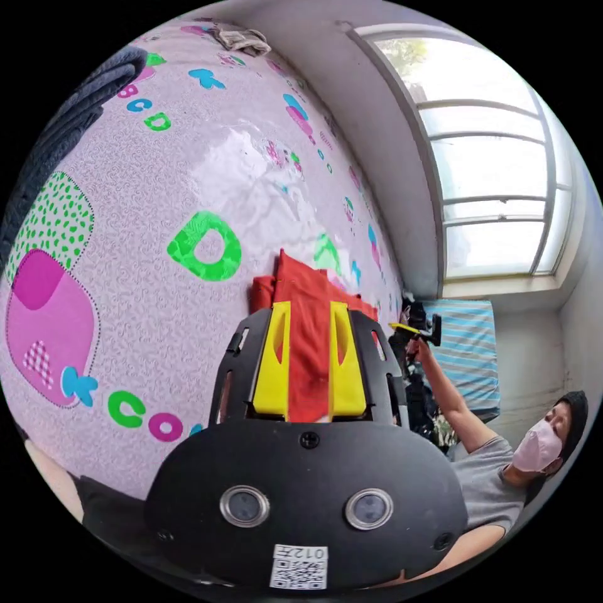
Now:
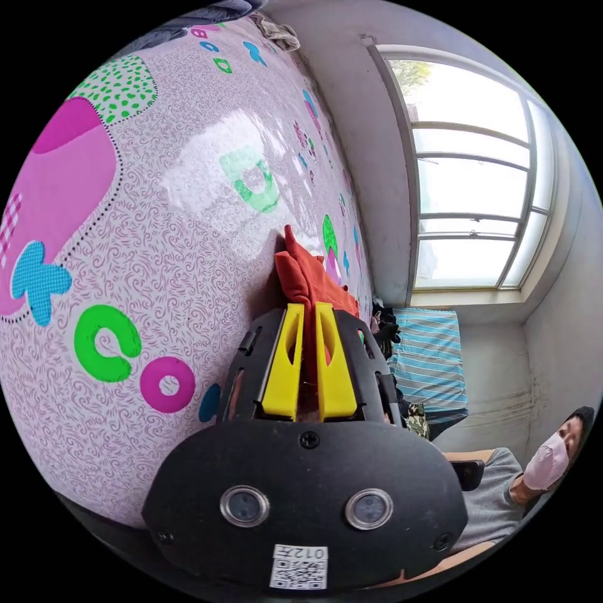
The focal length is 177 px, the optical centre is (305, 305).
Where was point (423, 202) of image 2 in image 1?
[444, 188]
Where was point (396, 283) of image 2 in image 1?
[426, 276]
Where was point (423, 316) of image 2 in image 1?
[456, 308]
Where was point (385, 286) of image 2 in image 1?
[414, 280]
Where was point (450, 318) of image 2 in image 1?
[485, 309]
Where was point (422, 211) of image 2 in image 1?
[445, 197]
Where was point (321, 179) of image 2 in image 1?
[312, 194]
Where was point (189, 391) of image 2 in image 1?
[180, 431]
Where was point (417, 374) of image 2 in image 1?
[449, 370]
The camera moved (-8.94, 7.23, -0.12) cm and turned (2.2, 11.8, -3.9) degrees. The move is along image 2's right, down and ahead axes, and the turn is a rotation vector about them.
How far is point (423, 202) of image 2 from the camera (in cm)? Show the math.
Same point in image 1: (444, 188)
Lens distortion: too large to triangulate
Depth ~ 118.4 cm
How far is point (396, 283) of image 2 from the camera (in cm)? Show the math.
Same point in image 1: (426, 276)
Lens distortion: too large to triangulate
Depth ~ 173.4 cm
